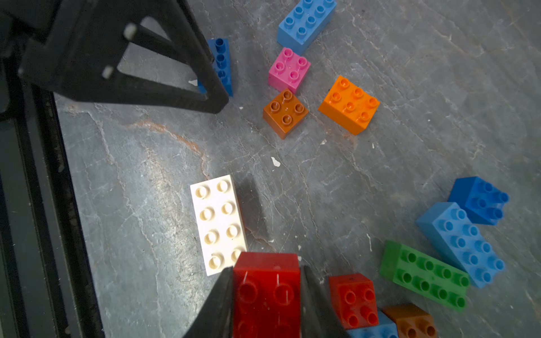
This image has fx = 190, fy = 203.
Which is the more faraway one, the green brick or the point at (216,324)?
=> the green brick
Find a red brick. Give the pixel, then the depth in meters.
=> (266,295), 0.09 m
